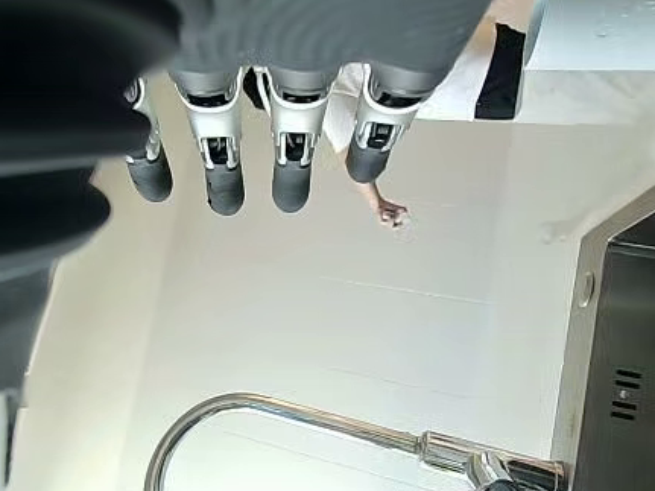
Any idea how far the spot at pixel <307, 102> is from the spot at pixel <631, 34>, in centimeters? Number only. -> 38.8
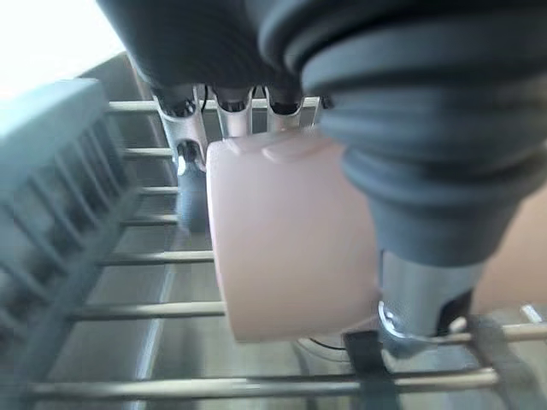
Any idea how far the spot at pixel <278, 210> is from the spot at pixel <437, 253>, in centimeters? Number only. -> 4.1
